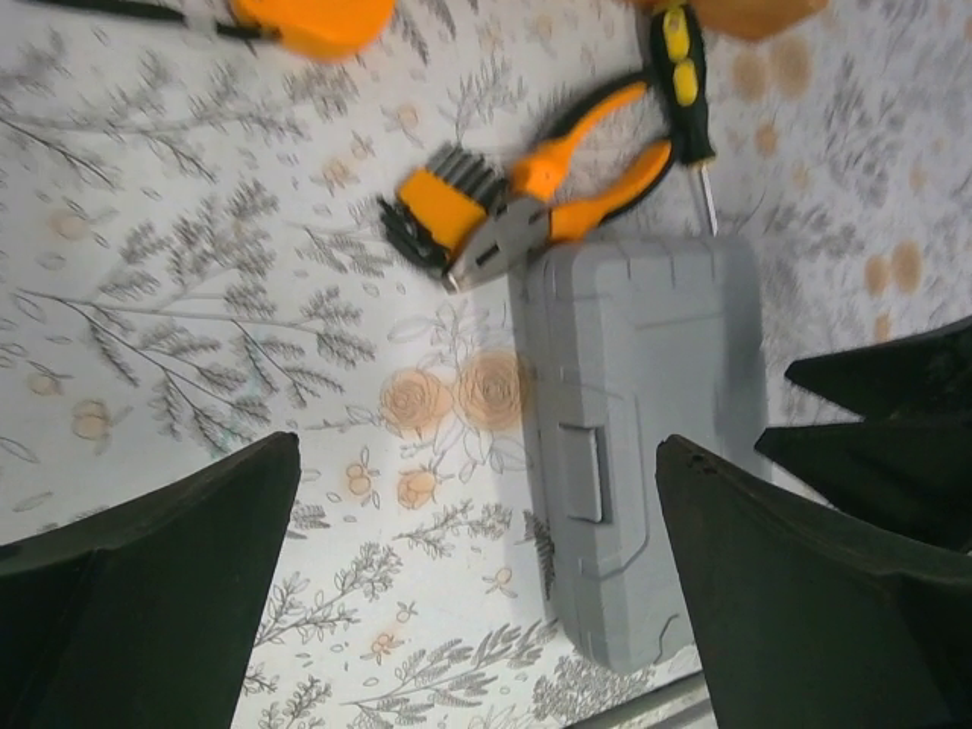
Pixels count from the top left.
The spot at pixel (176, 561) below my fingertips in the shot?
Yes.
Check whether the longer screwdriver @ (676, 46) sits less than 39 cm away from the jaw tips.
Yes.
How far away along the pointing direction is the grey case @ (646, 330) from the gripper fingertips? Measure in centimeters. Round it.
Approximately 10 cm.
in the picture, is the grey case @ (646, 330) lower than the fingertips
No.
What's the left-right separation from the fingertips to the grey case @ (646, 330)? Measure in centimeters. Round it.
Roughly 7 cm to the right.
